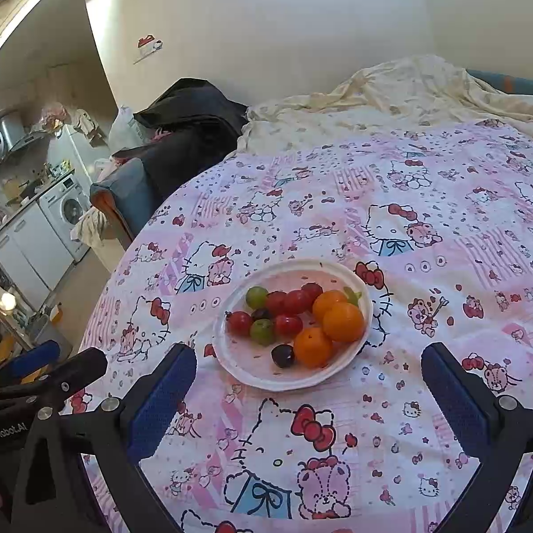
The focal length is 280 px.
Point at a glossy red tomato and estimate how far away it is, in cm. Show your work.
Pixel: (288, 325)
Edge pixels: (274, 325), (303, 326)
Apparent span = sqrt((303 - 274)^2 + (326 - 325)^2) = 29 px
Physical span ≈ 3.4 cm
Depth = focal length * physical span / apparent span = 280 * 3.4 / 29 = 32.8 cm
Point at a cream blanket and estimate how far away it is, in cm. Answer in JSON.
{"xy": [414, 92], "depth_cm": 110.0}
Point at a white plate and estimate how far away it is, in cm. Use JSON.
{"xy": [246, 360], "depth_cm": 31.0}
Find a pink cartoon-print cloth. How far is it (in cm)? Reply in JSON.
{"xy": [481, 243], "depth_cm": 33.1}
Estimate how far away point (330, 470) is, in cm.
18.7
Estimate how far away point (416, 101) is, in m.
1.050
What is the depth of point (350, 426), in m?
0.224
